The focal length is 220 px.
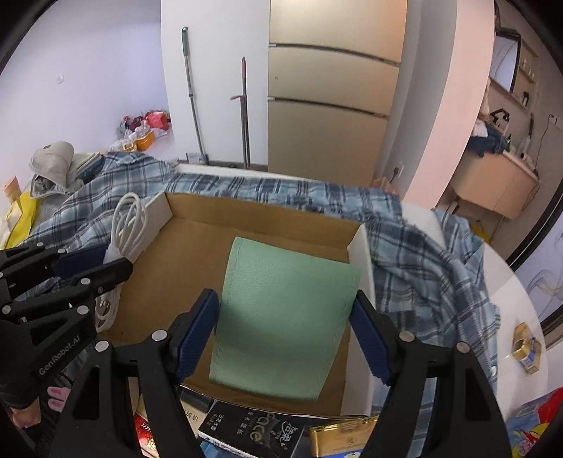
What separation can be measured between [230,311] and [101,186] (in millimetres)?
335

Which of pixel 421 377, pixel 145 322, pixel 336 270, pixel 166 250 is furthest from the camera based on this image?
pixel 166 250

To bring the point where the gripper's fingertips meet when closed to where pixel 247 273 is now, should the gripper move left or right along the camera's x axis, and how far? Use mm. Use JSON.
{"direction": "left", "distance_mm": 18}

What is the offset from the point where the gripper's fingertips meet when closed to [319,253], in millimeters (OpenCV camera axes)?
(41, -16, 102)

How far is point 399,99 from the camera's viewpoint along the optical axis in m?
1.026

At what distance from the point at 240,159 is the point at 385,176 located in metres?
1.101

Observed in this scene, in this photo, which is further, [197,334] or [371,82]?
[371,82]

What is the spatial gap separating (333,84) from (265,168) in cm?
98.6

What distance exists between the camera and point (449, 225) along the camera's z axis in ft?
0.870

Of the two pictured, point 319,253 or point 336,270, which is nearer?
point 336,270

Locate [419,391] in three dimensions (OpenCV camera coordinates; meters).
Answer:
(0.043, 0.048, 0.043)

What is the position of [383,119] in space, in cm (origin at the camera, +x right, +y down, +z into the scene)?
(42.6, -47.9, 73.2)

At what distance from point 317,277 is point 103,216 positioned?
0.297 meters

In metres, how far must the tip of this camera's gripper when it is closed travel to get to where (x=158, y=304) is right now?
0.132

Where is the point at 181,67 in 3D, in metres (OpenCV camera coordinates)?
(-0.703, -1.185, 1.063)

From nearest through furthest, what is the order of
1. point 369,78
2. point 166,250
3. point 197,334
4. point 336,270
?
point 197,334, point 336,270, point 166,250, point 369,78

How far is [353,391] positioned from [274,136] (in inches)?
38.26

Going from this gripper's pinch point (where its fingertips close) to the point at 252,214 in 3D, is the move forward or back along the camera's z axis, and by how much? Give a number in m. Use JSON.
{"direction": "forward", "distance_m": 0.109}

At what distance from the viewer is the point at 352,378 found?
135 millimetres

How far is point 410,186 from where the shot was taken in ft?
3.342

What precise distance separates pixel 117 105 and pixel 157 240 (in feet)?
9.702

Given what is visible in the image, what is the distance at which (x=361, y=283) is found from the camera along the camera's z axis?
0.179 m

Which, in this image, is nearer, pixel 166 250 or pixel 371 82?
pixel 166 250

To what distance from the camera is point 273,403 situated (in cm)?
11.3

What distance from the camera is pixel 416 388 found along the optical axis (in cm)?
4.5

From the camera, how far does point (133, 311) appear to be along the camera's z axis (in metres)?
0.166

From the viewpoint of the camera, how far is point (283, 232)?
0.244m
